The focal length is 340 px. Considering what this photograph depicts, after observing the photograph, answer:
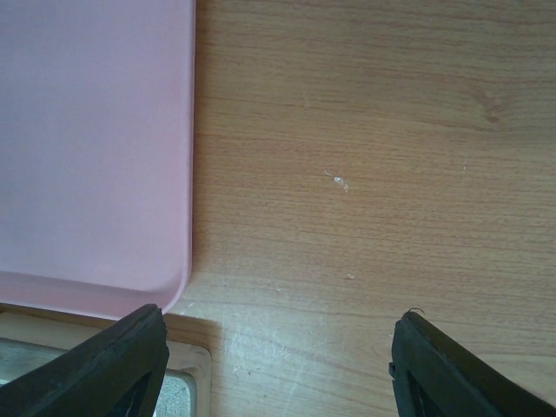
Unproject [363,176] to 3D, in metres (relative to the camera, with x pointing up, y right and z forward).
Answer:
(0.014, 0.039, 0.155)

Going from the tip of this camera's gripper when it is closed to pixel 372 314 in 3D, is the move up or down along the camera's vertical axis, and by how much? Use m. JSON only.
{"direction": "down", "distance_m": 0.019}

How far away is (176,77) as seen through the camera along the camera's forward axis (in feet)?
0.516

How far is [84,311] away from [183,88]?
12.6 cm

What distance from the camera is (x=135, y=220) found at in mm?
175

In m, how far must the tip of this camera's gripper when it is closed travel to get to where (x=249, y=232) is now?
0.078

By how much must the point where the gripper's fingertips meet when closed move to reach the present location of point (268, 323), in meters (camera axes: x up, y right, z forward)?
(-0.027, -0.006, 0.082)

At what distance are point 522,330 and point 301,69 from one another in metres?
0.159

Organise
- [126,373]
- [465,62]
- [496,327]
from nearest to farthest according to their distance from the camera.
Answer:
[126,373] → [465,62] → [496,327]

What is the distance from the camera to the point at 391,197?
15.5 centimetres

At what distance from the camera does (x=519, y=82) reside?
0.138m

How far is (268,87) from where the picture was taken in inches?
6.04

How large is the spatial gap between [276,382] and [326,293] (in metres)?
0.060

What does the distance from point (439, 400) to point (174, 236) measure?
5.43 inches

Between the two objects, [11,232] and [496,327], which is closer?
[496,327]

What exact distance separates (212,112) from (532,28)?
137mm

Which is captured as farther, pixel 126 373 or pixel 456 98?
pixel 456 98

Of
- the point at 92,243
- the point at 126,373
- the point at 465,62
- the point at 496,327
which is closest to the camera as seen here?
the point at 126,373

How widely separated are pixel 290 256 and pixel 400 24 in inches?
4.46

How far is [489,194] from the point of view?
14.9 cm

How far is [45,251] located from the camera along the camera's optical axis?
0.187 m

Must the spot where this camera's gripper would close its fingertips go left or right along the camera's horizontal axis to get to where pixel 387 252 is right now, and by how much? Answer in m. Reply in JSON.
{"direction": "right", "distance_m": 0.050}

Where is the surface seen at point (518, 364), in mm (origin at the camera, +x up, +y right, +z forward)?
(-75, 115, 162)

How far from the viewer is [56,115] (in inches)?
6.69

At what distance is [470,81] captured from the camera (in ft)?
0.461

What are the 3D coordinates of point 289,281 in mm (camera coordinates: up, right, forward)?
(-37, 6, 171)

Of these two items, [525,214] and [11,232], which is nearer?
[525,214]
